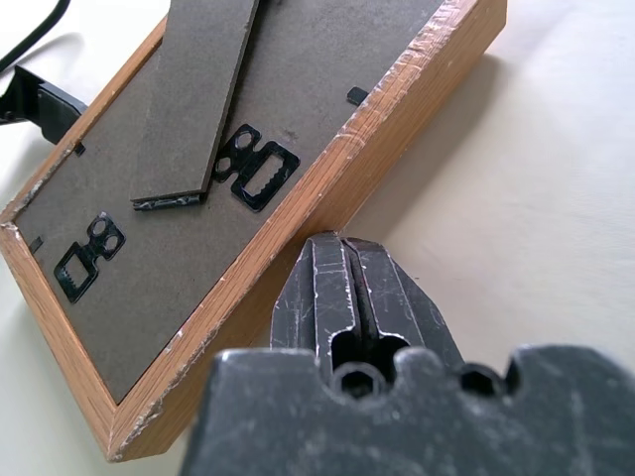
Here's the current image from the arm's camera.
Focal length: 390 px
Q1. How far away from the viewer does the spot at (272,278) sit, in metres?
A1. About 0.105 metres

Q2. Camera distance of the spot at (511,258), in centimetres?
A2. About 10.8 centimetres

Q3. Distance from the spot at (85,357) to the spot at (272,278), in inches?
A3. About 2.6 inches

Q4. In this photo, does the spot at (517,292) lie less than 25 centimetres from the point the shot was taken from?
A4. Yes

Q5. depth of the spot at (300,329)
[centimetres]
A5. About 6.5 centimetres

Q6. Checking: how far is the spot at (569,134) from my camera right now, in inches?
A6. About 4.5 inches

